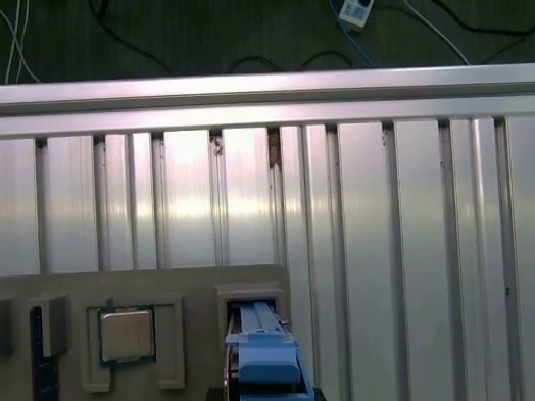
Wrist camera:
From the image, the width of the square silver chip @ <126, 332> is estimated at 3.1 cm.
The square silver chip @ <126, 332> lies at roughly 25.6 cm from the camera.
